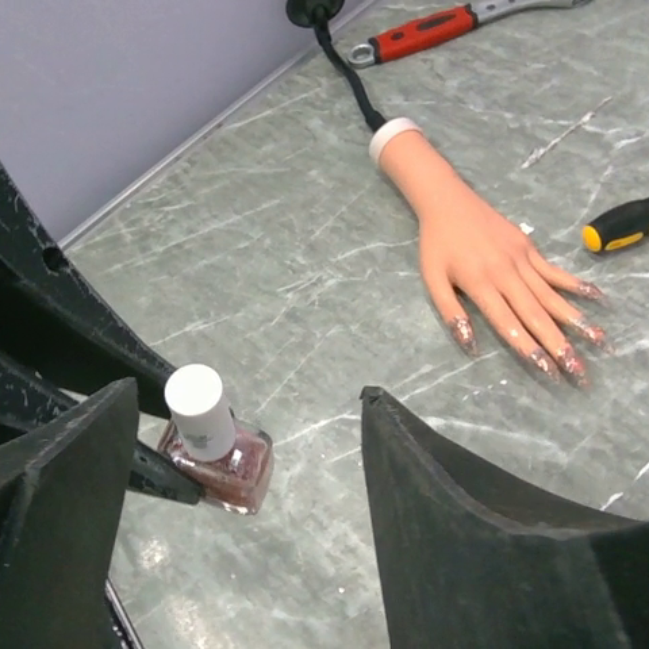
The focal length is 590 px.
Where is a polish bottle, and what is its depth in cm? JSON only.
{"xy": [221, 449], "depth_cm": 17.5}
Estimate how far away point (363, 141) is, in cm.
57.8
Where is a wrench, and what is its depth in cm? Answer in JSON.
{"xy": [395, 41], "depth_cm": 61.1}
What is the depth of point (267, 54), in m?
0.69
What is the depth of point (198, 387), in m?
0.16
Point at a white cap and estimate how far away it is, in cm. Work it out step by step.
Location: (200, 415)
Opposite edges: (172, 421), (228, 404)
Span in pixels = √((228 - 172)² + (421 - 404)²) = 59 px
Real span ≈ 1.5 cm
Distance from the camera = focal length · real span / span in pixels = 590 · 1.5 / 59 = 15.0 cm
